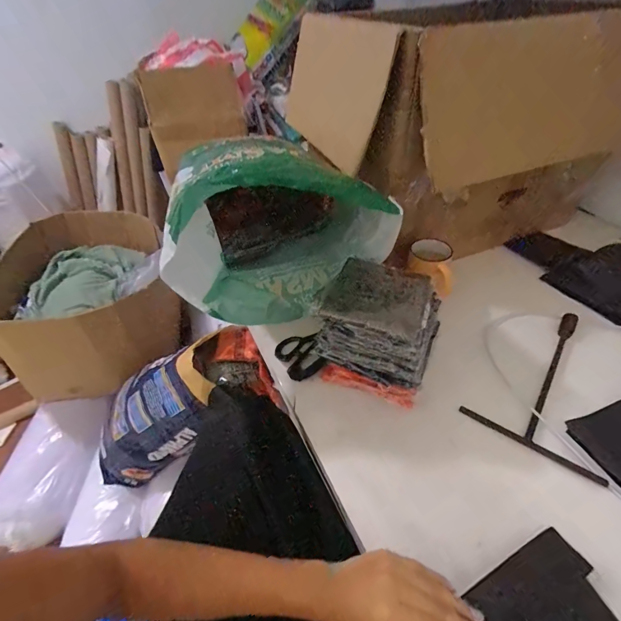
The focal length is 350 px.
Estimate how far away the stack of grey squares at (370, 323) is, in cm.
49.7
